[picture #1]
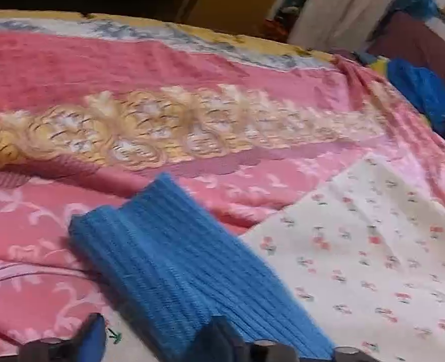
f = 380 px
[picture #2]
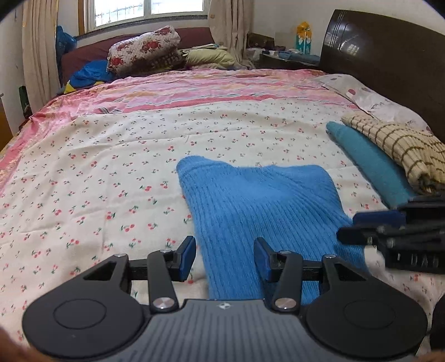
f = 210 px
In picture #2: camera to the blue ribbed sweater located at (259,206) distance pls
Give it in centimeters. 20.9 cm
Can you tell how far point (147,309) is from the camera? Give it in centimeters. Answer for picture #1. 16.2 cm
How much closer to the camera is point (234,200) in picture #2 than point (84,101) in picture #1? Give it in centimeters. 5.1 cm
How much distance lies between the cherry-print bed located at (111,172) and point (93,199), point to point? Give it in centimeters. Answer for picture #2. 6.7 cm
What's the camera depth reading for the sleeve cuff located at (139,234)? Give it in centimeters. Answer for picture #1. 18.3 cm
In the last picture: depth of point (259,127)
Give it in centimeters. 48.8 cm
